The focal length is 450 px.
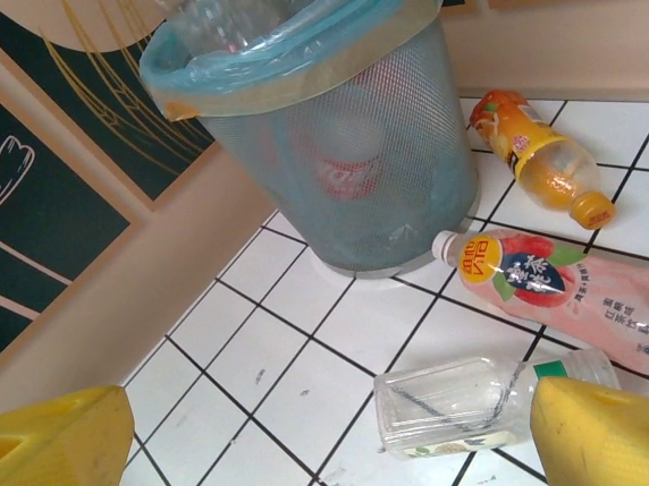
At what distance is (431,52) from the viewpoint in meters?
0.34

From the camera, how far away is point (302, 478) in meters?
0.39

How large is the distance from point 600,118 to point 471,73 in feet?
0.67

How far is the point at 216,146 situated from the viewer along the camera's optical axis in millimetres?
665

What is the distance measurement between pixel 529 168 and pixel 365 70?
8.49 inches

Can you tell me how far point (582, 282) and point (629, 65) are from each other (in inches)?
12.82

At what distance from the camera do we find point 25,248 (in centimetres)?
53.1

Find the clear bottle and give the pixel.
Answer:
(472, 406)

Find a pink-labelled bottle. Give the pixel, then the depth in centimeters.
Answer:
[557,287], 33.2 centimeters

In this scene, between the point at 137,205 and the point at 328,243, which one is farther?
the point at 137,205

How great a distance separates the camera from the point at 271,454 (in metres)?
0.41

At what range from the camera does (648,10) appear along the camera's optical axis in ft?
1.47

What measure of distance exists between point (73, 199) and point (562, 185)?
1.807 feet

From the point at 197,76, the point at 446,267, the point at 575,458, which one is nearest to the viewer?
the point at 575,458

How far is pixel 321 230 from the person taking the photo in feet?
1.42

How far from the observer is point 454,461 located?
34.0 centimetres

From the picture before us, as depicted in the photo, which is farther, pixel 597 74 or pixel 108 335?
pixel 108 335

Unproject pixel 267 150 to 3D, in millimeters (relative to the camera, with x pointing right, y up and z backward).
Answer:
(-44, 72, -345)

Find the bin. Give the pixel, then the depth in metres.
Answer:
[353, 168], 0.365 metres

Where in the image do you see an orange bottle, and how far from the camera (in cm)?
[540,156], 42.4 cm

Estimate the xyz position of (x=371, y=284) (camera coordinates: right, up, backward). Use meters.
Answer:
(0.051, -0.046, -0.490)
